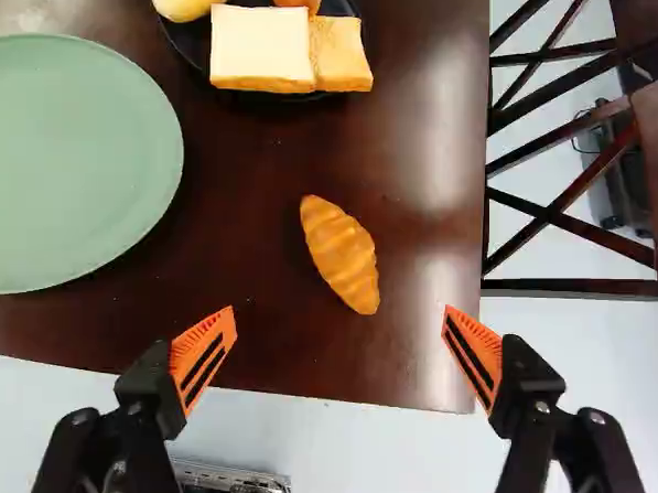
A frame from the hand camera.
1. what depth is the green plate seen at [62, 165] at
Answer in m.
0.245 m
2. Is the brown desk seen at [248, 231] nearer the camera than pixel [395, 232], or is it the reverse?
the brown desk seen at [248, 231]
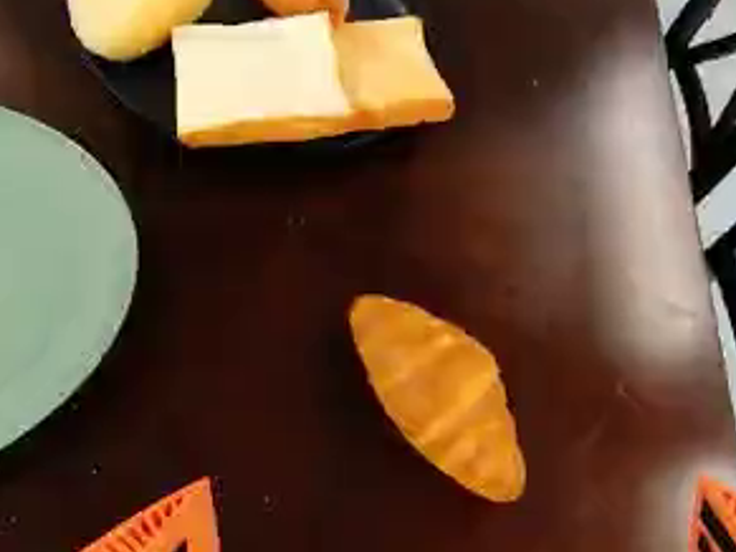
3. what depth is the golden croissant seen at [438, 396] at
Answer in m.
0.310 m
4. Is the dark plate seen at [135, 89] nearer the camera than pixel [127, 500], or is it the reverse?
pixel [127, 500]
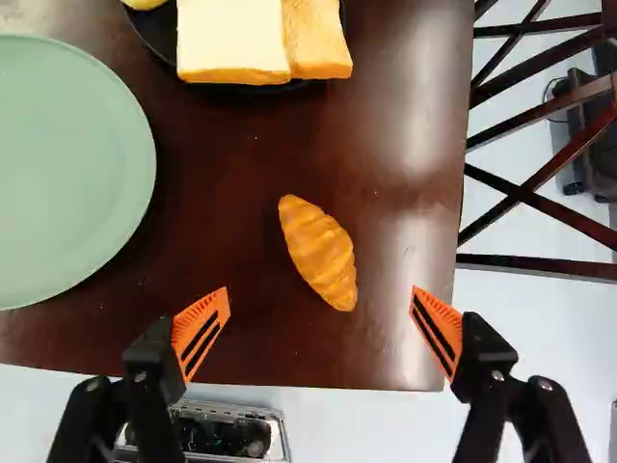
5. what depth is the dark table seen at [386, 135] at
Answer in m.
0.315 m
6. Is pixel [367, 232] nearer the camera than pixel [215, 62], or is it the reverse?
pixel [215, 62]
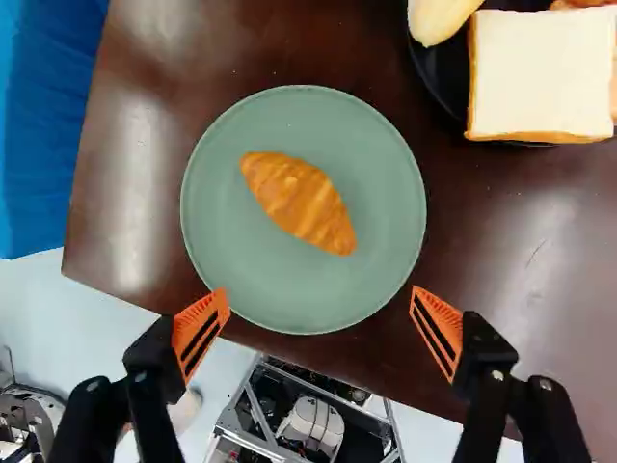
7. what depth is pixel [289, 261] at
Answer in m.
0.259 m
8. Is the banded croissant seen at [300, 203] nearer the camera than pixel [450, 323], or is it the reverse?
pixel [450, 323]
